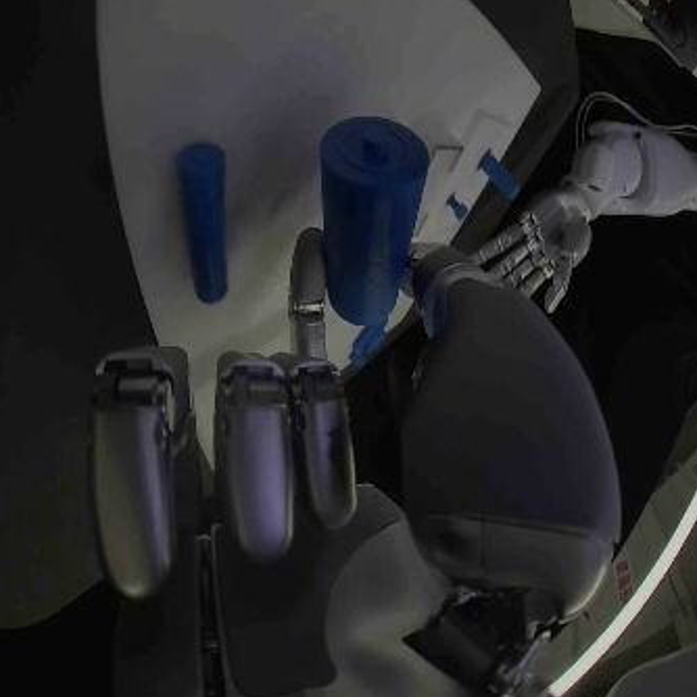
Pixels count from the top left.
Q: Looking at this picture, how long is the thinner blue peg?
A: About 49mm
